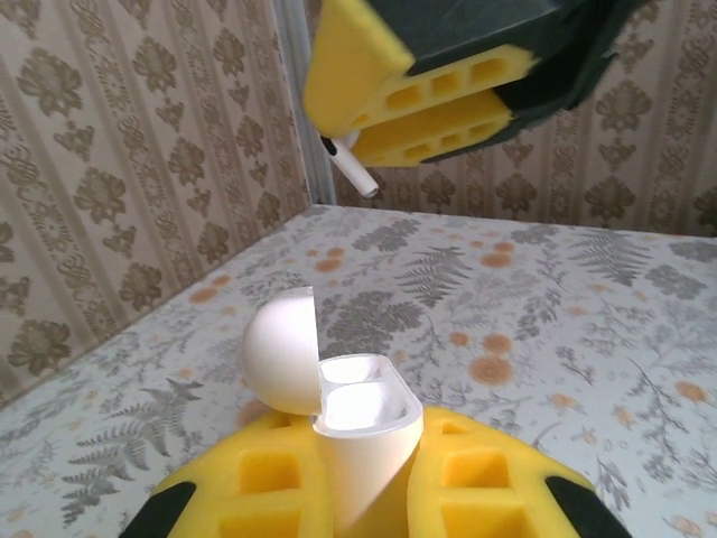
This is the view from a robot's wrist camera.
Measured from the camera, the point at [42, 465] is 386 mm away.
The point at [115, 508] is at a depth of 339 mm.
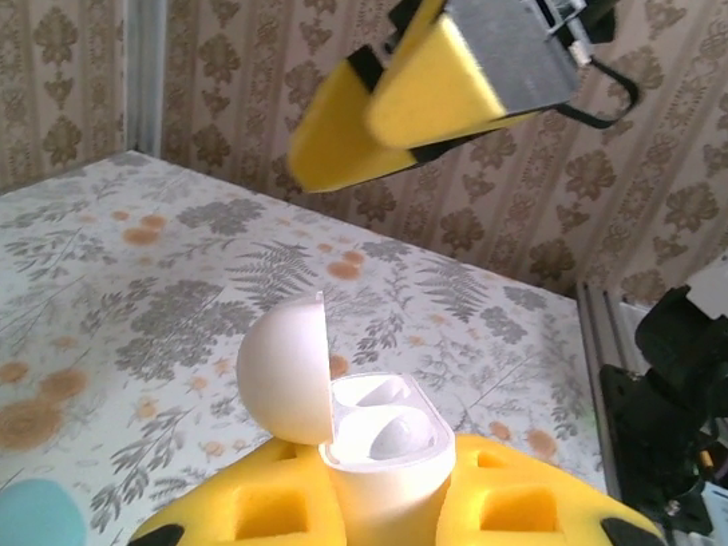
Measured from the camera, the point at [153, 75] is 809 mm away.
The point at [206, 384] is at a depth of 438 mm.
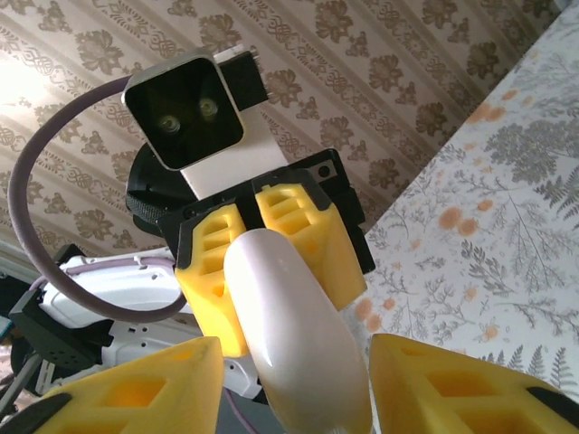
Measured from the camera, the point at [215, 190] is 192 mm away.
The point at [242, 89] is at a depth of 166 mm.
